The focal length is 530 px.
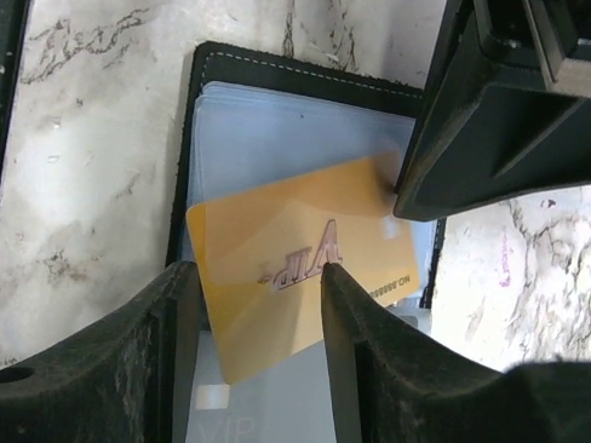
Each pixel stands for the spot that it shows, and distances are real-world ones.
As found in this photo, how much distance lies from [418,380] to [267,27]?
5.26 inches

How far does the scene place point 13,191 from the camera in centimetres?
14.9

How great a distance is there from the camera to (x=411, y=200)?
0.169 metres

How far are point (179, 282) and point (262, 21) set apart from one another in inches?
3.67

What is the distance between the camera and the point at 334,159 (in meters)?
0.180

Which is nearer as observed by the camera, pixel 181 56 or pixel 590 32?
pixel 590 32

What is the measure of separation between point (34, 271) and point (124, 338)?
82 millimetres

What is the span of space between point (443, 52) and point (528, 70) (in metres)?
0.039

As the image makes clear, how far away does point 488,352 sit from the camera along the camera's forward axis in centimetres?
22.7

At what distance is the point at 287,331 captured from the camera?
175 mm

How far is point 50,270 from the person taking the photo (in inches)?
6.15

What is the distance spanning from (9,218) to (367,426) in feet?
0.409

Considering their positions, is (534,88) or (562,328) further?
(562,328)

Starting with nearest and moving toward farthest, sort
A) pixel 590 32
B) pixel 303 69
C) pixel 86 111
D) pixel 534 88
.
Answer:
pixel 590 32 → pixel 534 88 → pixel 86 111 → pixel 303 69

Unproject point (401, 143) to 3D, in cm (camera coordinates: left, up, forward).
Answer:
(-3.8, 2.8, 19.0)

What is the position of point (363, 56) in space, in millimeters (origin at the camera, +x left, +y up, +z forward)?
(-24, 58, 184)

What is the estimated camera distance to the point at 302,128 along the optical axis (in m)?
0.175

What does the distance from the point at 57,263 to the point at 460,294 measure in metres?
0.152

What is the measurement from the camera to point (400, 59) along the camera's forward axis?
0.190 meters

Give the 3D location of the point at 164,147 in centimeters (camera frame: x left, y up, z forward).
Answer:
(4.1, 2.3, 16.3)

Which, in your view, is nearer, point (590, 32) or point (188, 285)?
point (590, 32)

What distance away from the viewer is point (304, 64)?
174 millimetres

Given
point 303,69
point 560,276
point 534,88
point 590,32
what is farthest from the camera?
point 560,276
